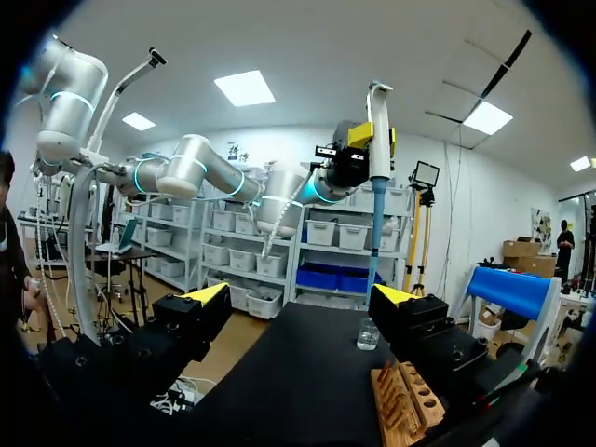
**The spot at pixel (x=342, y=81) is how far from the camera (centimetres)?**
167.0 cm

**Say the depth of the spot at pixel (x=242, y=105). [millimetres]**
2296 mm

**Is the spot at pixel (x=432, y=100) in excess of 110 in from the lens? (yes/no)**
no

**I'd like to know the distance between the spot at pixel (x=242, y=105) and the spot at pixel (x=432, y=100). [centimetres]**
240.5 cm

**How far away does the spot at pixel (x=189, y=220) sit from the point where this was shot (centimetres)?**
227.7 cm

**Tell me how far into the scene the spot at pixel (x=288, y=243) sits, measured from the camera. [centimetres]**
200.0 cm

